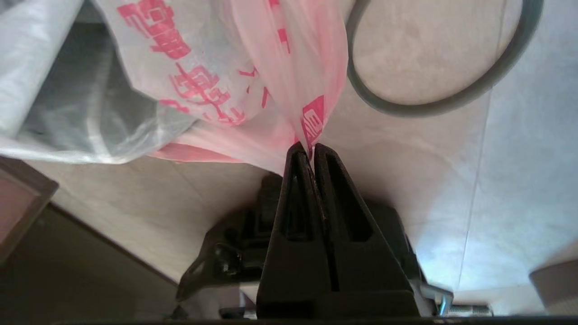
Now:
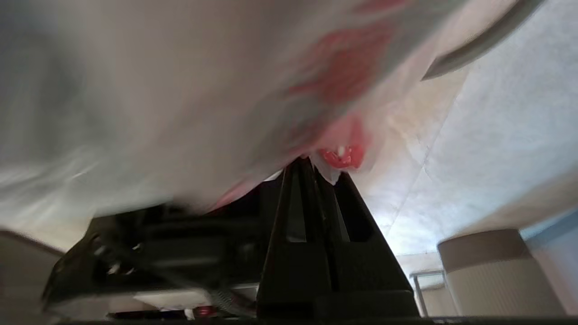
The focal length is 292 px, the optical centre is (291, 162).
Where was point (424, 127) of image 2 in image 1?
[464, 149]
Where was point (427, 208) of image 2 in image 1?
[499, 231]
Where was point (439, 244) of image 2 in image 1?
[530, 274]
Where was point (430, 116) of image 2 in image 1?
[467, 139]
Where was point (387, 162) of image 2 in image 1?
[439, 185]
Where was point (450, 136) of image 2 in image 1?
[494, 154]
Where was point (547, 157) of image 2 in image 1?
out of view
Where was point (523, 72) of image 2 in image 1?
[545, 90]
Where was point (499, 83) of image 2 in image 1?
[525, 103]
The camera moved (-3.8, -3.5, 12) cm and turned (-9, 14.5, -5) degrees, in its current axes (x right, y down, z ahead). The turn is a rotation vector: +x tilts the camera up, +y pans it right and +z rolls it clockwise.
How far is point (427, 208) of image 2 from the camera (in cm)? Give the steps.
Same point in image 1: (499, 231)
Lens distortion: small
Corrected for the turn = (499, 231) rotated by (9, -14.5, 5) degrees = (396, 190)
Shift in x = 396 - 427 = -31 px
Pixels from centre = 396 - 291 = 105 px
Depth = (focal length × move right - pixels from centre × move ahead) / shift = (292 × (-3.8) - 105 × 12) / (-31) = (-1109.6 - 1260) / (-31) = -2369.6 / (-31) = 76.4 cm
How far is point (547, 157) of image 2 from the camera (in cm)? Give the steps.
Same point in image 1: out of view, so can't triangulate
Depth ≈ 60.5 cm
